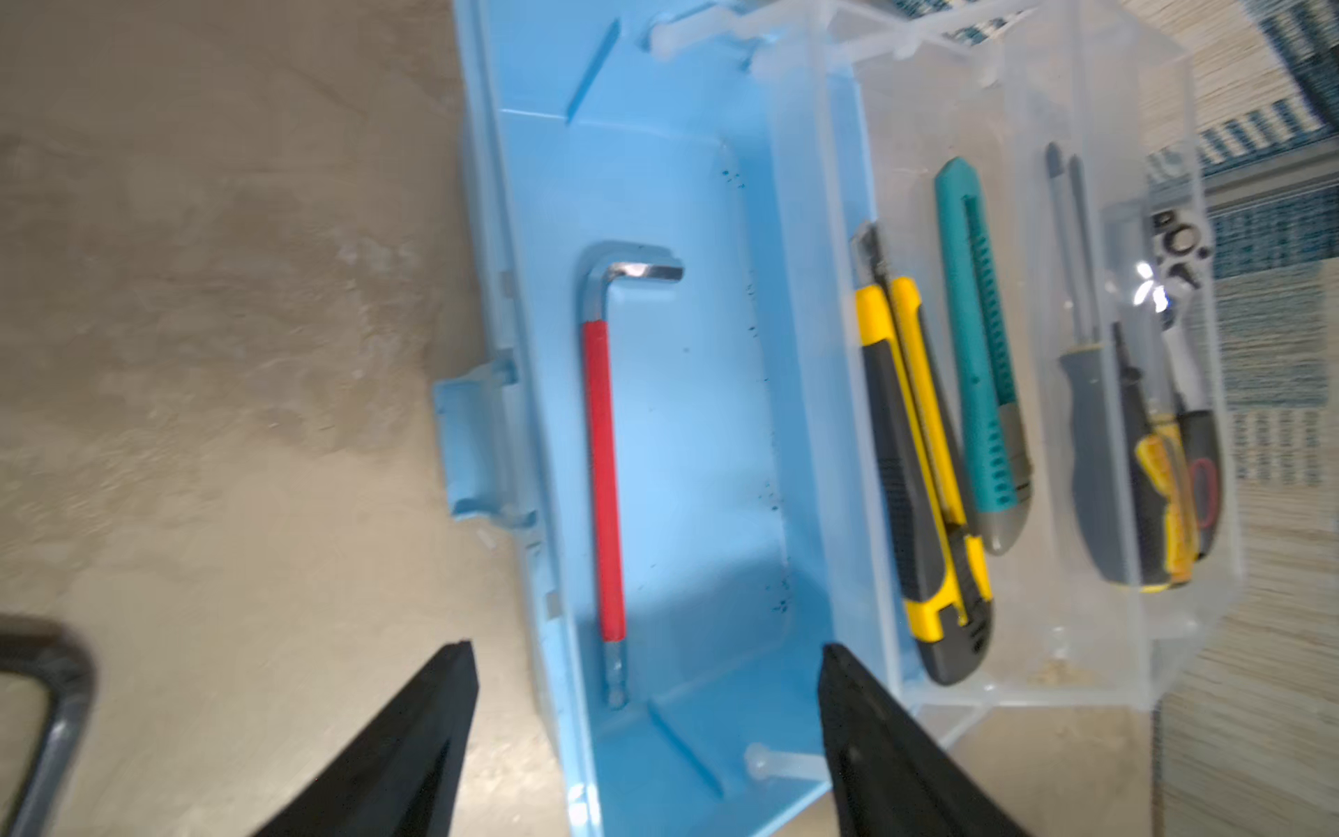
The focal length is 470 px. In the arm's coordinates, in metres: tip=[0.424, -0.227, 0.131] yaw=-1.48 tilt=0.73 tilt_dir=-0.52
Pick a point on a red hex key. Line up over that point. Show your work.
Red hex key: pixel (605, 471)
Spot straight below the gripper: (576, 619)
Offset right in the image ≈ 0.036 m
Offset up in the image ≈ 0.035 m
Image right, in the arm's axes = (cos(yaw), sin(yaw)) = (cos(-1.48), sin(-1.48)) = (0.091, -0.996)
Image up, in the arm's axes = (-sin(yaw), cos(yaw)) = (0.996, 0.091)
Move = offset right · image right + offset up · image up = 0.036 · (0.091, -0.996) + 0.035 · (0.996, 0.091) = (0.038, -0.033) m
Goal = tip + move = (0.424, -0.227) + (0.038, -0.033) = (0.462, -0.260) m
Distance to move = √(0.038² + (-0.033)²) = 0.050 m
Already lined up (within 0.02 m)? 0.050 ≥ 0.02, so no
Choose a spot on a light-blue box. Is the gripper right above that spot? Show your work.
Light-blue box: pixel (694, 217)
Spot straight below the gripper: (576, 619)
Offset right in the image ≈ 0.083 m
Offset up in the image ≈ 0.153 m
Image right, in the arm's axes = (cos(yaw), sin(yaw)) = (cos(-1.48), sin(-1.48)) = (0.091, -0.996)
Image up, in the arm's axes = (-sin(yaw), cos(yaw)) = (0.996, 0.091)
Move = offset right · image right + offset up · image up = 0.083 · (0.091, -0.996) + 0.153 · (0.996, 0.091) = (0.160, -0.069) m
Goal = tip + move = (0.424, -0.227) + (0.160, -0.069) = (0.584, -0.296) m
Distance to move = √(0.160² + (-0.069)²) = 0.174 m
Lined up (within 0.02 m)? 0.174 ≥ 0.02, so no
